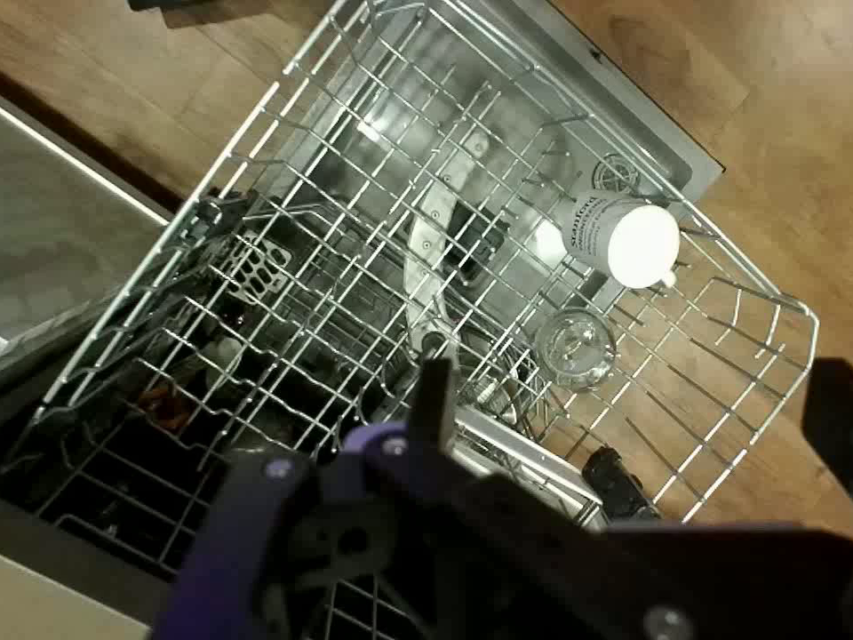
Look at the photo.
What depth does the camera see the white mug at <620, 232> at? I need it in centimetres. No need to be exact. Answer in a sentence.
It's 60 centimeters away.
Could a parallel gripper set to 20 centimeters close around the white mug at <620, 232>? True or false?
true
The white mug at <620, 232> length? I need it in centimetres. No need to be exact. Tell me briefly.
About 12 centimeters, I think.
